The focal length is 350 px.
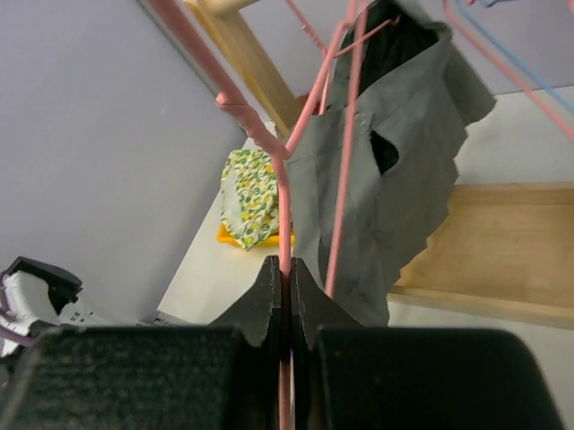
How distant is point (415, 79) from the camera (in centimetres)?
37.4

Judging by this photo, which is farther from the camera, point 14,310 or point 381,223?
point 14,310

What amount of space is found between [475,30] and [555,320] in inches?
21.80

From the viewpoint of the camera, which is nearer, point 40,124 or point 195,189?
point 40,124

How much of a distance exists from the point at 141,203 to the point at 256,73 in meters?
0.69

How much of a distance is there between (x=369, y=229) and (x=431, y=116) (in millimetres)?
150

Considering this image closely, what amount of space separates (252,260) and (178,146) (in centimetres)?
42.4

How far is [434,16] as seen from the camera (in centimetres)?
69.1

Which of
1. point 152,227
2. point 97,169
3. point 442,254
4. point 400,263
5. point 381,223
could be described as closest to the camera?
point 381,223

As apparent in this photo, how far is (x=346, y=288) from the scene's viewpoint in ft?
1.27

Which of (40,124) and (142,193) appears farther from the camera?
(142,193)

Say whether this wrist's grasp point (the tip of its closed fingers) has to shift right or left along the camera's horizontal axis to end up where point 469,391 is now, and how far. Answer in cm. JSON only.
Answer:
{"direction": "right", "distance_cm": 1.7}

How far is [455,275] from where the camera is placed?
633 millimetres

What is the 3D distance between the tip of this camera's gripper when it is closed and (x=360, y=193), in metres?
0.23

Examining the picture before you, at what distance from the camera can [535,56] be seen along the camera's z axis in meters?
0.69

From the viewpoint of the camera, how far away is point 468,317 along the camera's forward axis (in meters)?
0.59

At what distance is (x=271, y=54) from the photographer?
3.065ft

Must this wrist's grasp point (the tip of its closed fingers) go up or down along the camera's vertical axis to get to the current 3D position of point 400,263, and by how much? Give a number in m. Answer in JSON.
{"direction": "down", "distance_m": 0.041}

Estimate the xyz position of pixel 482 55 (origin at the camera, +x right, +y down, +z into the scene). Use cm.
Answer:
(40.2, -34.3, 72.6)

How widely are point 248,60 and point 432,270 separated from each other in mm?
495

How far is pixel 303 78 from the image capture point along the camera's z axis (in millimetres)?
970

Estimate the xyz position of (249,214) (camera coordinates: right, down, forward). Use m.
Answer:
(-0.101, -0.011, 0.873)

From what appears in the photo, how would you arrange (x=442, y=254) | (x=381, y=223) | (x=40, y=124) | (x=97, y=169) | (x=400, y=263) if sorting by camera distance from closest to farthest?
(x=381, y=223), (x=400, y=263), (x=442, y=254), (x=40, y=124), (x=97, y=169)

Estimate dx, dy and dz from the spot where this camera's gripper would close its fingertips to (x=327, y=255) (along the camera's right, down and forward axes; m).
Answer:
(0.040, 0.018, 0.210)

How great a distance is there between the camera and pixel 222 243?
99.4cm

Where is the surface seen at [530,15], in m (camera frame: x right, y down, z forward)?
(0.437, -0.371, 0.634)

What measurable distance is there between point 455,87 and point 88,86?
80.1cm
